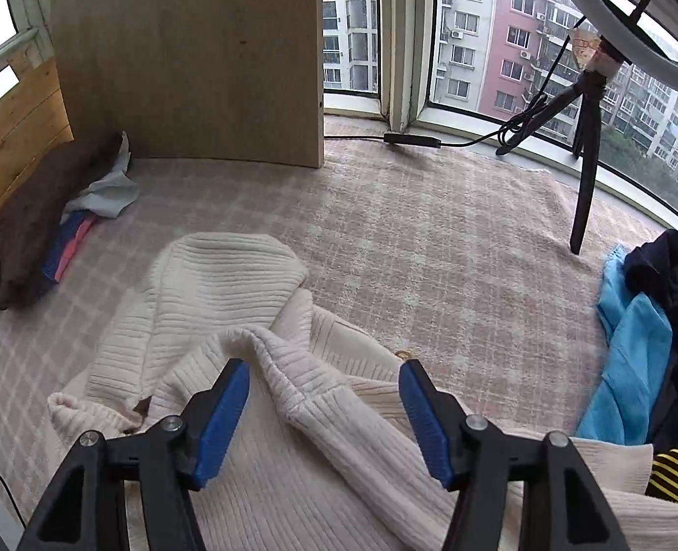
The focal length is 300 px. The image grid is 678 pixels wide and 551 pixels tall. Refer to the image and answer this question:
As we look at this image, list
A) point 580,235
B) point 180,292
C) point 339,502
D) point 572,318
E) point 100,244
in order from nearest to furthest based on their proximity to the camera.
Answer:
point 339,502 < point 180,292 < point 572,318 < point 580,235 < point 100,244

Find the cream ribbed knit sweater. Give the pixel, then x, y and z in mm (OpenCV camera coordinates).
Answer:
(234, 292), at (-60, 10, 168)

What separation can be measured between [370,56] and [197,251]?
362 mm

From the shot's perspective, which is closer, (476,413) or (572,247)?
(476,413)

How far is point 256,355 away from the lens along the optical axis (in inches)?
5.56

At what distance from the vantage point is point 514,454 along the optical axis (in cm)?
6.3

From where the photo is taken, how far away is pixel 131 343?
133 mm

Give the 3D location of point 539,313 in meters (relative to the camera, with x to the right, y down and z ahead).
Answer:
(0.175, 0.031, 0.220)

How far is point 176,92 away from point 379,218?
0.30 m

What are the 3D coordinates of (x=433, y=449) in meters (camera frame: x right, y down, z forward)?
(0.028, 0.049, 0.073)

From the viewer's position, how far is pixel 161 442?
6.0 cm

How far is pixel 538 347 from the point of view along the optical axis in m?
0.20

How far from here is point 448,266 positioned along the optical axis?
0.25 meters

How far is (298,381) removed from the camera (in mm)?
132

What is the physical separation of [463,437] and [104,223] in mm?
440

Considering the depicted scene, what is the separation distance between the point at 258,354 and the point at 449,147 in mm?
347

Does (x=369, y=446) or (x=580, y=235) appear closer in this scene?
(x=369, y=446)

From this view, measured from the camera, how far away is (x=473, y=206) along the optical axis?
0.953 ft
